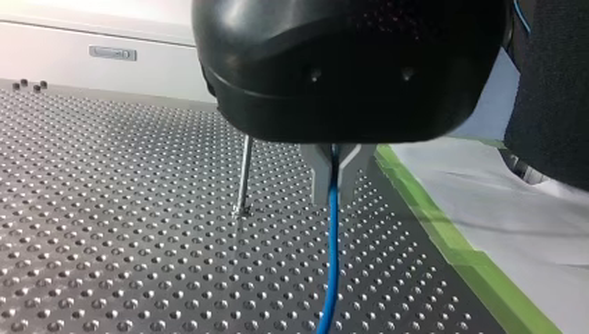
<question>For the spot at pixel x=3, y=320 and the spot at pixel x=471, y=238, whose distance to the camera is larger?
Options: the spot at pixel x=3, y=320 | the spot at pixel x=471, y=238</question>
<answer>the spot at pixel x=471, y=238</answer>
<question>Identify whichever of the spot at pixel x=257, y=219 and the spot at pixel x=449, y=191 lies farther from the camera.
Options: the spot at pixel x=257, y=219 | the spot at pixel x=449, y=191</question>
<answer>the spot at pixel x=449, y=191</answer>
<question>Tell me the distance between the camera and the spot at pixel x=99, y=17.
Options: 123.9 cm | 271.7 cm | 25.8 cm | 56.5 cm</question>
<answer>123.9 cm</answer>
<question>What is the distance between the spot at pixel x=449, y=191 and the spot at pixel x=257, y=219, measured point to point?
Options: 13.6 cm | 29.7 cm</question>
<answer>29.7 cm</answer>
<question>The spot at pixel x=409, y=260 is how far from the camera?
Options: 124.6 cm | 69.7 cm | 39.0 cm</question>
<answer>39.0 cm</answer>
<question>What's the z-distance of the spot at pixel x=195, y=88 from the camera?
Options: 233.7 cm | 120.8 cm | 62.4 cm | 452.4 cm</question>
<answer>120.8 cm</answer>
